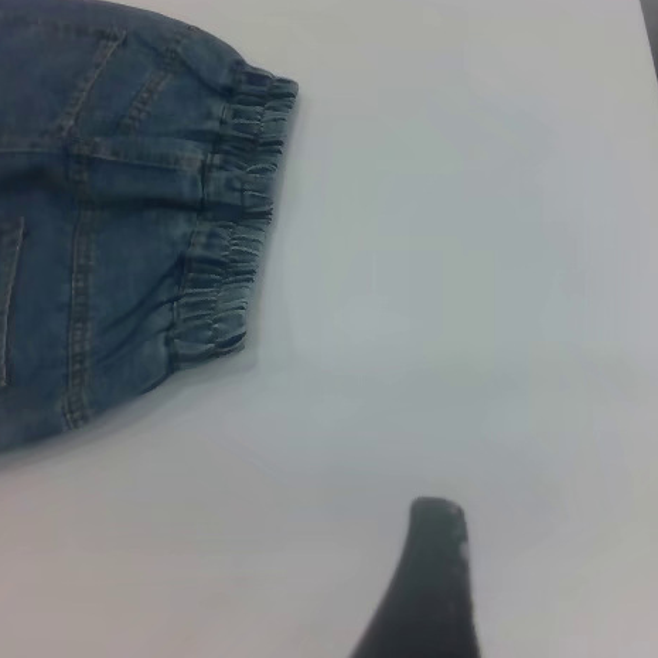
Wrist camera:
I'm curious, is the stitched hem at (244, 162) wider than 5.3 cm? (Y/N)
N

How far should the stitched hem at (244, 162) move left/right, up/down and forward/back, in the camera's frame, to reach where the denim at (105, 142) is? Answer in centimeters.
left 8, up 1, back 1

